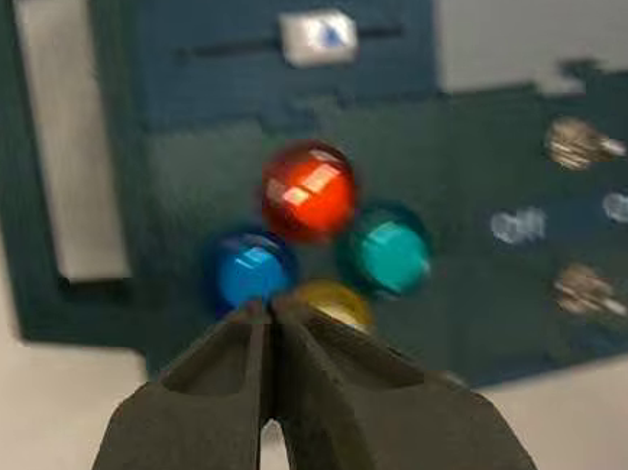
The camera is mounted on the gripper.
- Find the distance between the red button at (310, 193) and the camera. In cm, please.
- About 19.3 centimeters.
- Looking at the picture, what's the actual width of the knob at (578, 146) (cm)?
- I'd say 1.7 centimeters.
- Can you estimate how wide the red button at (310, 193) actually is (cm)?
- Approximately 2.9 centimeters.
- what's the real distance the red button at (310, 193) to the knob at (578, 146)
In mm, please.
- Approximately 106 millimeters.
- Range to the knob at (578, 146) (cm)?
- It's about 22.3 centimeters away.
